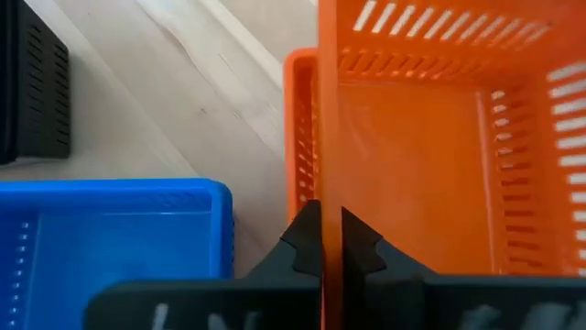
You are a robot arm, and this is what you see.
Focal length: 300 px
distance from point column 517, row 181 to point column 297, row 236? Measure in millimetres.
Approx. 167 mm.
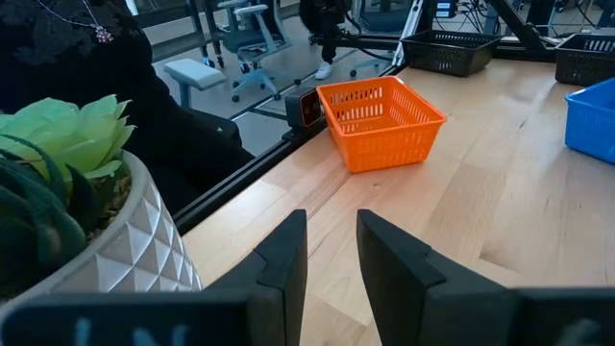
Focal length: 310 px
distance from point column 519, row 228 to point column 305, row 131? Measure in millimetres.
Approx. 270 mm.
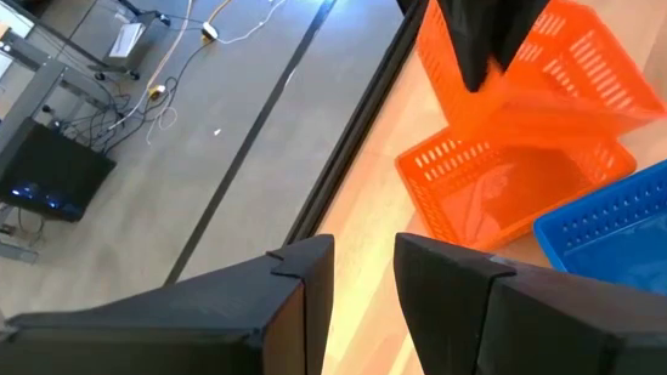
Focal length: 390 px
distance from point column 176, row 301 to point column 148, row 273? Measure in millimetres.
Approx. 2207 mm.
